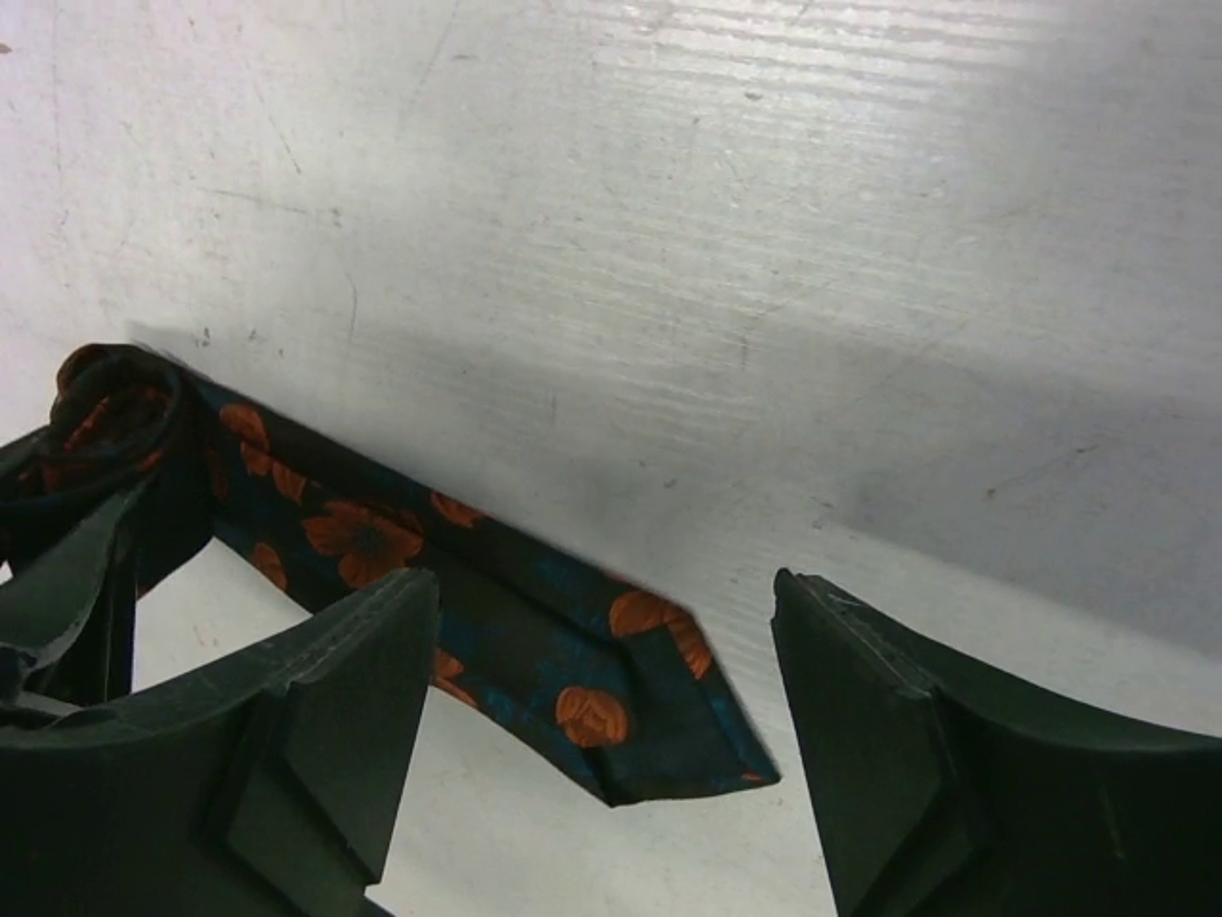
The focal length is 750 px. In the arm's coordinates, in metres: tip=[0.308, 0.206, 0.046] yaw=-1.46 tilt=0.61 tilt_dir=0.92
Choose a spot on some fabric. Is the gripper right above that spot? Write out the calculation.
Fabric: pixel (592, 667)
Spot straight below the gripper: (671, 464)
Offset right in the picture ≈ -0.017 m
Offset up in the picture ≈ -0.063 m
Picture right, in the arm's axes = (cos(yaw), sin(yaw)) = (cos(-1.46), sin(-1.46)) = (0.111, -0.994)
Picture up, in the arm's axes = (-sin(yaw), cos(yaw)) = (0.994, 0.111)
Move = offset right × picture right + offset up × picture up = -0.017 × (0.111, -0.994) + (-0.063) × (0.994, 0.111) = (-0.065, 0.010) m
Target = tip + move = (0.308, 0.206) + (-0.065, 0.010) = (0.243, 0.216) m
Length of the move = √((-0.065)² + 0.010²) = 0.066 m
Lined up (within 0.02 m)? 0.066 ≥ 0.02, so no
